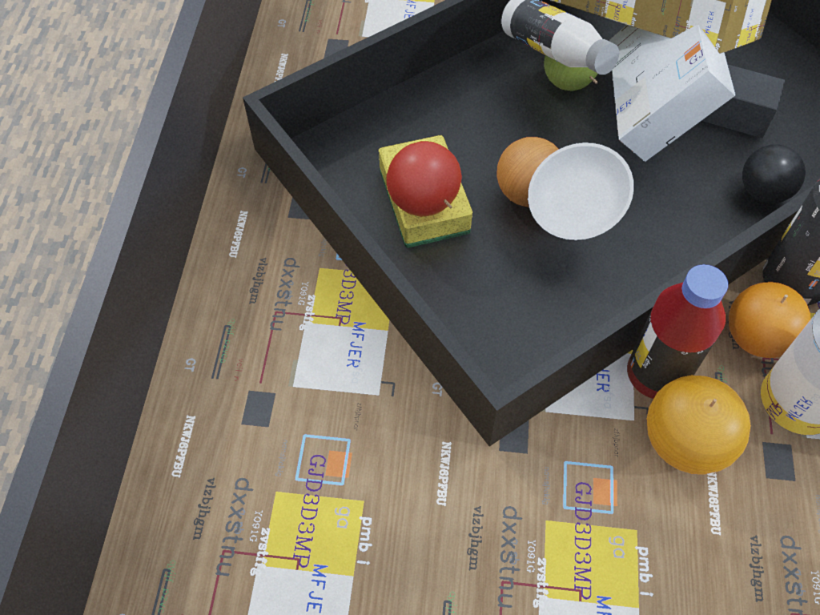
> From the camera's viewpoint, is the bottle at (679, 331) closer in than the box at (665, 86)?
yes
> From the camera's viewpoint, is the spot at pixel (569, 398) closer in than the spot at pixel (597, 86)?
yes
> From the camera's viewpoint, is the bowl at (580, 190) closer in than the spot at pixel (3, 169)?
yes
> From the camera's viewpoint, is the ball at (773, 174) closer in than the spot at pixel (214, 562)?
no
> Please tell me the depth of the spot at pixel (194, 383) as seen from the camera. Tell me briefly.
Estimated at 76.1 centimetres.
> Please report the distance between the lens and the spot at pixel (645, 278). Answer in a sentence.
Its depth is about 81.3 centimetres.
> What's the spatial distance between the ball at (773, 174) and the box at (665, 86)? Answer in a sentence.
I'd say 13.3 centimetres.
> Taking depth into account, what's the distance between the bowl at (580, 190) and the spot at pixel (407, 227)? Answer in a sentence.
They're about 16.3 centimetres apart.
